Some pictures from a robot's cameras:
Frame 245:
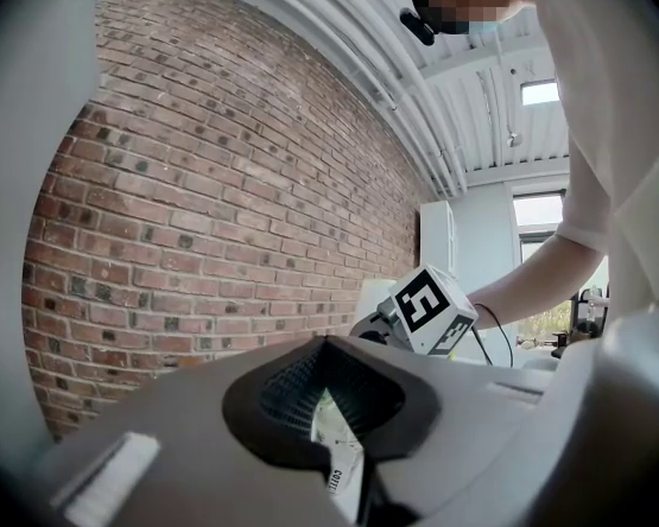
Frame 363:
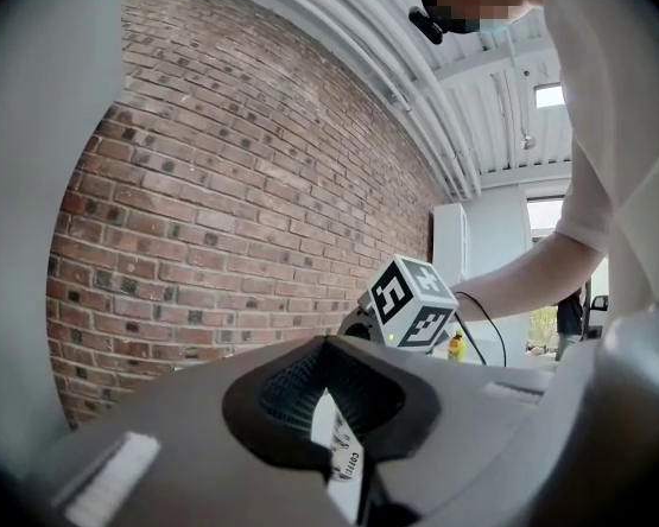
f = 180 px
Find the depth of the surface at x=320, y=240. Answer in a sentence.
The image puts the surface at x=320, y=240 at a depth of 29.7 in.
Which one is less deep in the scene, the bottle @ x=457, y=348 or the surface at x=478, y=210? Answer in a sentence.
Measured from the camera, the closer of the bottle @ x=457, y=348 and the surface at x=478, y=210 is the bottle @ x=457, y=348.
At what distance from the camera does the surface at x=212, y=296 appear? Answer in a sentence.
The camera's distance to the surface at x=212, y=296 comes out to 19.1 in.
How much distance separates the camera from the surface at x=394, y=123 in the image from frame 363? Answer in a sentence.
The distance from the camera to the surface at x=394, y=123 in the image from frame 363 is 49.6 in.
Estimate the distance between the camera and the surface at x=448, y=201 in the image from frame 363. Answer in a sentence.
From the lens, the surface at x=448, y=201 in the image from frame 363 is about 94.3 in away.
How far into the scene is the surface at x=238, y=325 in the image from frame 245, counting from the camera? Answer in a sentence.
The distance between the lens and the surface at x=238, y=325 in the image from frame 245 is 21.2 in.
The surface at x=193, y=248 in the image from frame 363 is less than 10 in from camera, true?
No
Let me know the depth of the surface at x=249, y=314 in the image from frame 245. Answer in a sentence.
The image puts the surface at x=249, y=314 in the image from frame 245 at a depth of 22.3 in.
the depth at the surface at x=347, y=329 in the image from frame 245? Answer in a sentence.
The z-distance from the camera to the surface at x=347, y=329 in the image from frame 245 is 37.0 in.
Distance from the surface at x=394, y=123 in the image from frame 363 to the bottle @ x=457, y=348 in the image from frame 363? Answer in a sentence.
distance from the bottle @ x=457, y=348 in the image from frame 363 to the surface at x=394, y=123 in the image from frame 363 is roughly 66.9 in
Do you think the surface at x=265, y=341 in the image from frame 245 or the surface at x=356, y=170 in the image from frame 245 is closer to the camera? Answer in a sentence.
In the depth comparison of the surface at x=265, y=341 in the image from frame 245 and the surface at x=356, y=170 in the image from frame 245, the closer one is the surface at x=265, y=341 in the image from frame 245.
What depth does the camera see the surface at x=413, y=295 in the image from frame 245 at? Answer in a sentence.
The z-distance from the camera to the surface at x=413, y=295 in the image from frame 245 is 7.4 in.
